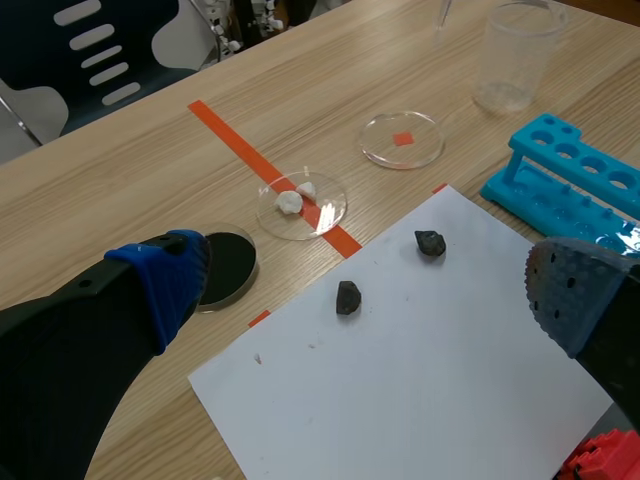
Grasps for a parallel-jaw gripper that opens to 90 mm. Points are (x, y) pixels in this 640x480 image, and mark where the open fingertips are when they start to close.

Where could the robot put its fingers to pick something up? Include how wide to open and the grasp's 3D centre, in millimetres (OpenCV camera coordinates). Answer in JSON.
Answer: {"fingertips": [[419, 271], [435, 226]], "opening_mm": 54, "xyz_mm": [95, 1, 360]}

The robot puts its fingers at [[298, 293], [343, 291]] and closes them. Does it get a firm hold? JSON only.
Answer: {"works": false, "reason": "finger_hits_object"}

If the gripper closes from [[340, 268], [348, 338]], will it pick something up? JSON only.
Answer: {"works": true}

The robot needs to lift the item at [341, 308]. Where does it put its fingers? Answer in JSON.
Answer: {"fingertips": [[324, 300], [373, 302]]}

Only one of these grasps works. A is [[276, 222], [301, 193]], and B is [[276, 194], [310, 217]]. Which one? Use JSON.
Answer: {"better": "B", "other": "blocked"}

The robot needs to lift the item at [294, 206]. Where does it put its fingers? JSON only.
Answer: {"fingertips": [[269, 198], [313, 217]]}

